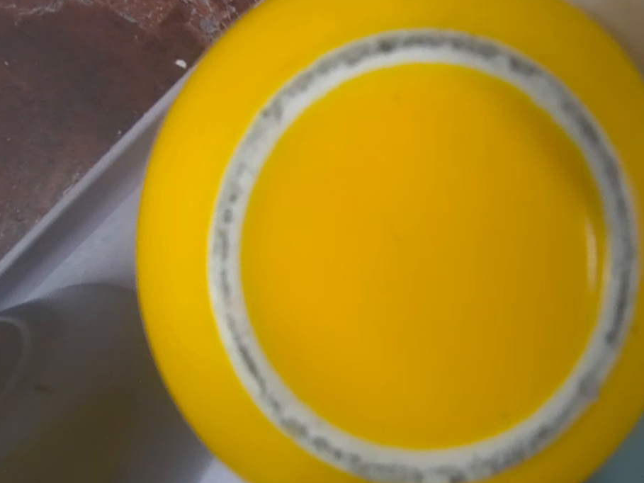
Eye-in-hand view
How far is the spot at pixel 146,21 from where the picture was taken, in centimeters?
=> 15.8 centimeters.
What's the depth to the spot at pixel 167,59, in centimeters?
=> 15.9 centimeters.
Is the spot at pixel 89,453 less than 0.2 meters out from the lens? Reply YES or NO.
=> YES.
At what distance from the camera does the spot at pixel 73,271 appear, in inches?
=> 6.5 inches.
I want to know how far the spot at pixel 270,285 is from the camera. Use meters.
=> 0.059 meters.
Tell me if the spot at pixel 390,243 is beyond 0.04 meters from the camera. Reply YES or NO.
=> YES.
